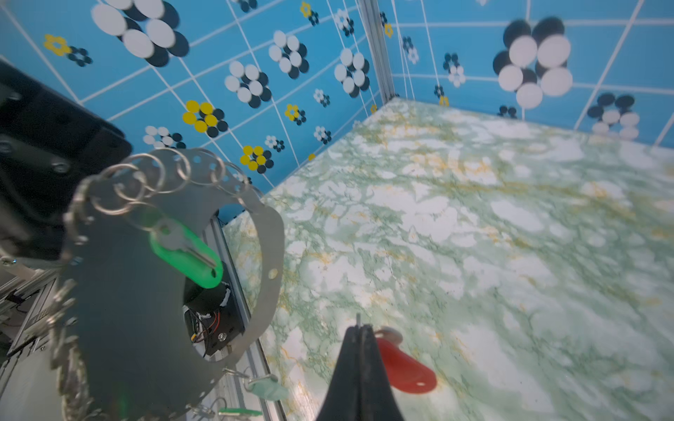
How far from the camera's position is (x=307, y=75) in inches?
28.78

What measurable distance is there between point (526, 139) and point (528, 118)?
10.3cm

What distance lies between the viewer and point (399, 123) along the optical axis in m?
0.727

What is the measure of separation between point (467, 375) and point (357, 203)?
1.168 ft

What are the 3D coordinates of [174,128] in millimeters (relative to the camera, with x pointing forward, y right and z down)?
(592, -458, -177)

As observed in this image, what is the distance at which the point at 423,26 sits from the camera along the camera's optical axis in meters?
0.663

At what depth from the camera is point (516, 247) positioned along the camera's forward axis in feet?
1.213

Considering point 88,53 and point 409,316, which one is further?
point 88,53

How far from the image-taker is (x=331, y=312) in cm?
39.9

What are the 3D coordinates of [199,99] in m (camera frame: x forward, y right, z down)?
(0.600, -0.400, -0.250)

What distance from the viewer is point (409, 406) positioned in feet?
0.945

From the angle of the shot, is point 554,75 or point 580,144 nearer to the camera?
point 580,144

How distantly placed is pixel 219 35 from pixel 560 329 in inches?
32.99

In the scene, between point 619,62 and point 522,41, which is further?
point 522,41

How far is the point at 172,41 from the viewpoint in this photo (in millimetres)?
533

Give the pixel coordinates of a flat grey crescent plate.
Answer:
(146, 291)

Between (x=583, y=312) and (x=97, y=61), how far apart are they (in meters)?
0.919

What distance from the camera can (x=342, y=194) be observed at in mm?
593

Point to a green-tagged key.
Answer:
(186,251)
